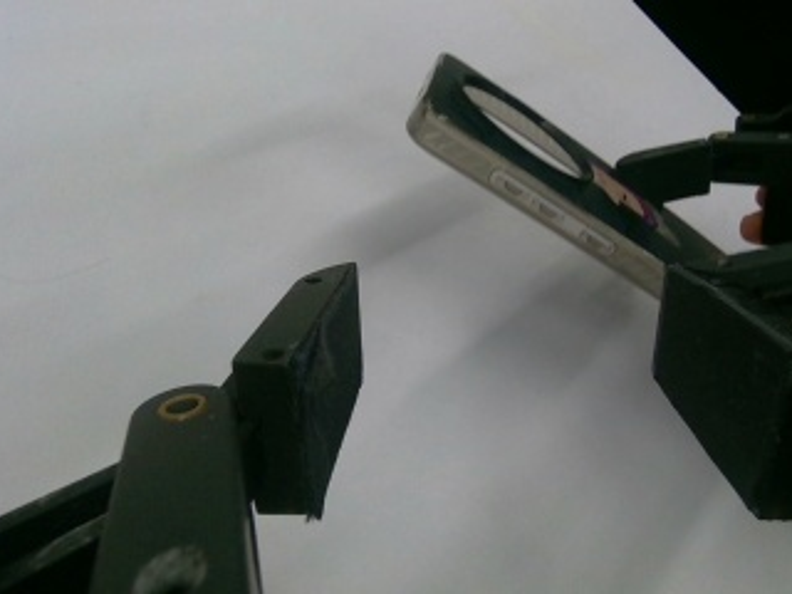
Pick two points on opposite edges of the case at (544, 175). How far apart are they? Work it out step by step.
Actual size ~ 9.1 cm
Edge pixels: (422, 91), (664, 258)
Size in pixels = sqrt((664 - 422)**2 + (258 - 91)**2) = 294 px
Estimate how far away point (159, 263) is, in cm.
19.0
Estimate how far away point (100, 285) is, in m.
0.178
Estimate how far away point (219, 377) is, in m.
0.180
